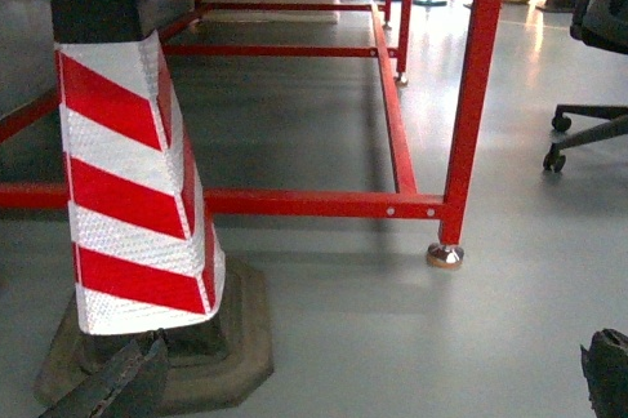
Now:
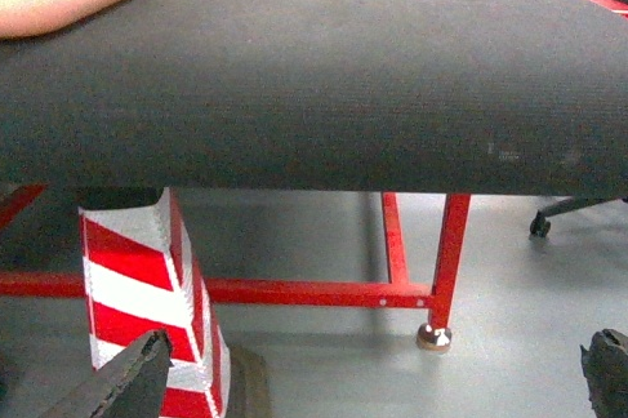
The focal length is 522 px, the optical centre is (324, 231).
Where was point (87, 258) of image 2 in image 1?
[65, 107]
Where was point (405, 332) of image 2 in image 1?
[414, 251]
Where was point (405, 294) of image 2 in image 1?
[414, 202]
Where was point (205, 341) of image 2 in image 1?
[196, 220]
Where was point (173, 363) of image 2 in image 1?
[160, 237]
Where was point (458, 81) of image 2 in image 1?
out of view
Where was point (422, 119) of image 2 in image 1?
out of view
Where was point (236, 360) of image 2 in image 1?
[233, 271]
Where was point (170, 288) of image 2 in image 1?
[158, 146]
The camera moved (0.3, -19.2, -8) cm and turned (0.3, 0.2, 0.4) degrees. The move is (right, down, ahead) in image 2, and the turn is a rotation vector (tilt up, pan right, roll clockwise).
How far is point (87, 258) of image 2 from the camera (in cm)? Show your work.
Match in image 1: (65, 107)
Lens distortion: small
With the camera's turn undone = (65, 107) rotated by (-0.3, -0.2, -0.4) degrees = (62, 111)
Parallax in y = 111 - 258 = -147 px
Pixels from centre = 111 - 231 = -120 px
Depth = (focal length * move down - pixels from centre * move ahead) / parallax = (522 * (-19.2) - (-120) * (-8)) / (-147) = (-10022.4 - 960) / (-147) = -10982.4 / (-147) = 74.7 cm
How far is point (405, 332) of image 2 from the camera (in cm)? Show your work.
Match in image 1: (414, 251)
Lens distortion: small
With the camera's turn undone = (414, 251) rotated by (-0.3, -0.2, -0.4) degrees = (412, 253)
Parallax in y = 253 - 332 = -79 px
Pixels from centre = 253 - 231 = 22 px
Depth = (focal length * move down - pixels from centre * move ahead) / parallax = (522 * (-19.2) - 22 * (-8)) / (-79) = (-10022.4 - (-176)) / (-79) = -9846.4 / (-79) = 124.6 cm
